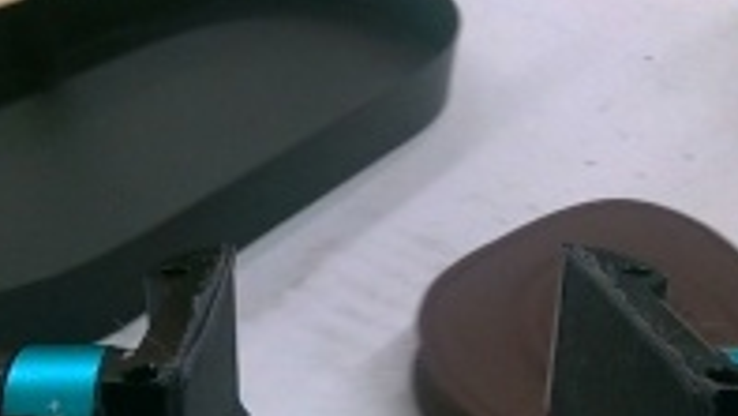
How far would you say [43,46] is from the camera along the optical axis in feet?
1.111

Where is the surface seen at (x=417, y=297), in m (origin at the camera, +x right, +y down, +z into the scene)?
(0.015, 0.029, 0.255)

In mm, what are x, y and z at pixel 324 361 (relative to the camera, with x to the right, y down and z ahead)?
(-13, 44, 231)

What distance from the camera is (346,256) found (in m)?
0.270

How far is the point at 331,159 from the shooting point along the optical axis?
28.8cm

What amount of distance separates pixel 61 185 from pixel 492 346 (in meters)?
0.171

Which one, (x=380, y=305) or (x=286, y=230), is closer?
(x=380, y=305)

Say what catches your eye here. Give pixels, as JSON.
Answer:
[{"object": "pouch", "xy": [676, 279]}]

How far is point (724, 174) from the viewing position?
0.327 meters

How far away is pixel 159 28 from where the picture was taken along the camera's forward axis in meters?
0.389

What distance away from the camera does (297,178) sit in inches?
10.86

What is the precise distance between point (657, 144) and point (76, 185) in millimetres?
229

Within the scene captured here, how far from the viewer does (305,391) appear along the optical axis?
22.2cm

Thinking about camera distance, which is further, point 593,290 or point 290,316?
point 290,316

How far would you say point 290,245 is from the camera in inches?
10.72

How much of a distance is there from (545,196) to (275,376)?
0.132m

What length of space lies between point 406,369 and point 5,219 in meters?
0.147

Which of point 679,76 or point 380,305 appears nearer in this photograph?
point 380,305
